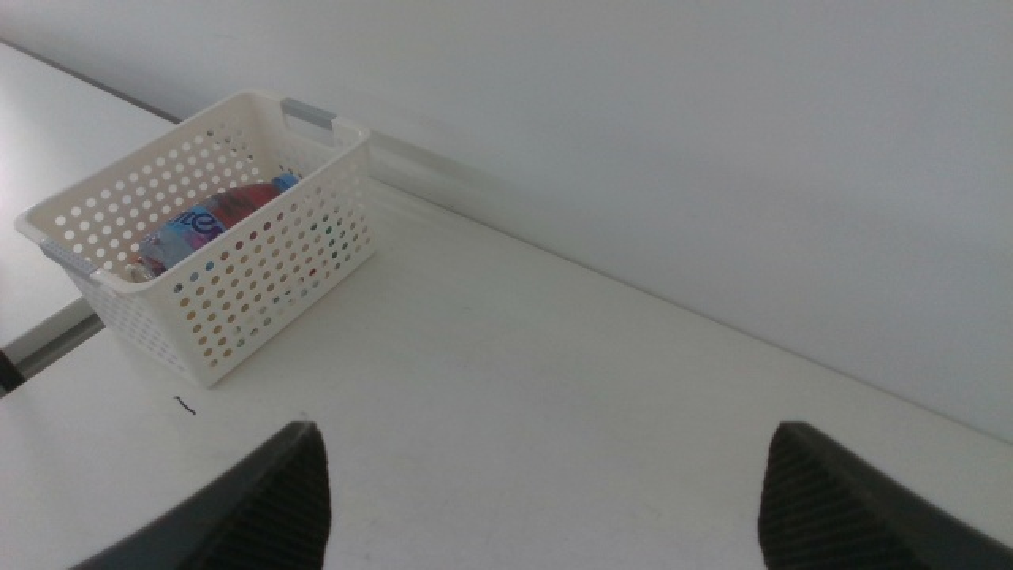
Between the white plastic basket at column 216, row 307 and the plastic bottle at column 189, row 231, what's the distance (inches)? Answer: 3.1
